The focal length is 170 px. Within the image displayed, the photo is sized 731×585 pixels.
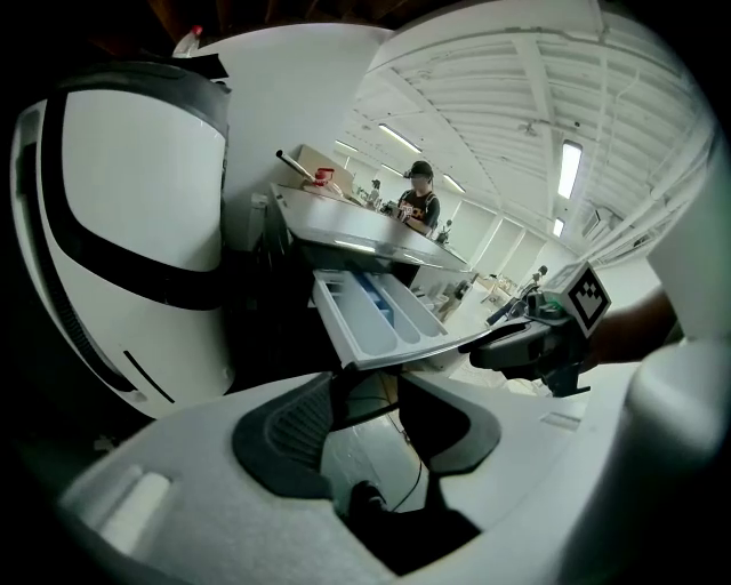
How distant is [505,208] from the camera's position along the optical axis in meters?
4.129

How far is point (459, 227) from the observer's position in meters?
5.334

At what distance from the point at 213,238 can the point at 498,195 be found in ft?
19.087

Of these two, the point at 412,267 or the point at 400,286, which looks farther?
the point at 412,267

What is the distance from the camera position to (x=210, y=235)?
284 mm

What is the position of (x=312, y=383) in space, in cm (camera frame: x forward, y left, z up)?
(8.1, 2.7, -4.9)

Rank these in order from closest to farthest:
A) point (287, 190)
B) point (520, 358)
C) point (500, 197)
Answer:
1. point (520, 358)
2. point (287, 190)
3. point (500, 197)

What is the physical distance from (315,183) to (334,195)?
0.397ft

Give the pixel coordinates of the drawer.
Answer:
(383, 320)

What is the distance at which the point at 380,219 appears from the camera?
60.8cm

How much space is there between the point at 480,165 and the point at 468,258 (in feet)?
9.972

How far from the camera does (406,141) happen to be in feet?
9.729

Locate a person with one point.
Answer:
(419,193)

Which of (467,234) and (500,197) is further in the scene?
(467,234)

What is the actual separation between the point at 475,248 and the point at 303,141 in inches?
224.83

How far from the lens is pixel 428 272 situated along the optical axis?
0.316 m

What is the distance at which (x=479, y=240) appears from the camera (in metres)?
4.949

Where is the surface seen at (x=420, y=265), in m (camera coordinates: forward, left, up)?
(0.290, -0.096, 0.041)

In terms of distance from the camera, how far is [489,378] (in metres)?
1.848
